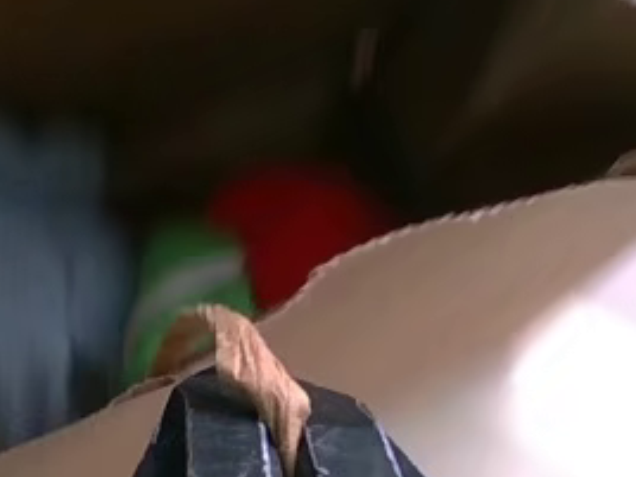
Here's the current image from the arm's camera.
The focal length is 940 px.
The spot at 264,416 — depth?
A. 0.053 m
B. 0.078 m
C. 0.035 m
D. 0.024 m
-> B
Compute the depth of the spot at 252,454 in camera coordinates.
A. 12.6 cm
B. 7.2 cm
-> B
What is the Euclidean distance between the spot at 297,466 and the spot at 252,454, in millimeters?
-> 4 mm.
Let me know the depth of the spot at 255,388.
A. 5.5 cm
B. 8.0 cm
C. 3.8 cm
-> B
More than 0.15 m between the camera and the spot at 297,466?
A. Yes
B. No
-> B
